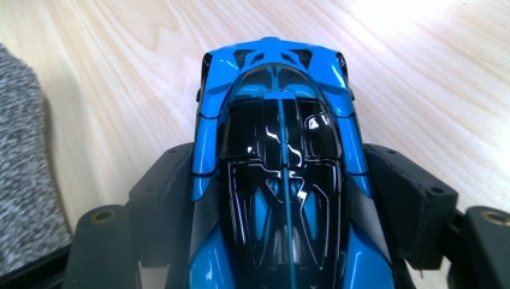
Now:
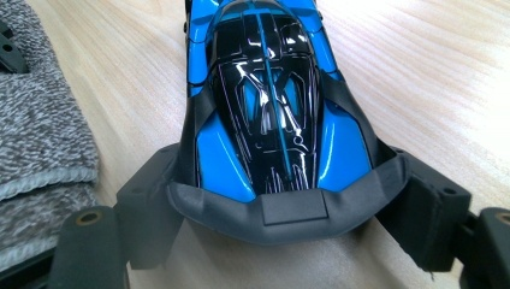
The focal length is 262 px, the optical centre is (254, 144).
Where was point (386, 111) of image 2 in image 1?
hidden
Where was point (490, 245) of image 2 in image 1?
on the gripper
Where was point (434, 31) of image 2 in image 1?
[483, 149]
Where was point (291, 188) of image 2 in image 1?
out of view
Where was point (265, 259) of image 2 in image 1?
out of view
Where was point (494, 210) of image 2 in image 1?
on the gripper
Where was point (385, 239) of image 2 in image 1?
out of view
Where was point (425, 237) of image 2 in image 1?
on the gripper
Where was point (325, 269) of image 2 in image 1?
out of view
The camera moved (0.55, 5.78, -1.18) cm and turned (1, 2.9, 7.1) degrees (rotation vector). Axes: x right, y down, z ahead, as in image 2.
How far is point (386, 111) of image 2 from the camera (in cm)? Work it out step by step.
Match in image 1: hidden, so can't triangulate
Estimated depth ≈ 12.6 cm
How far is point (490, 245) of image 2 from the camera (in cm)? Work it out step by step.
Match in image 1: it moves with the camera, so can't triangulate
Estimated depth ≈ 5.3 cm
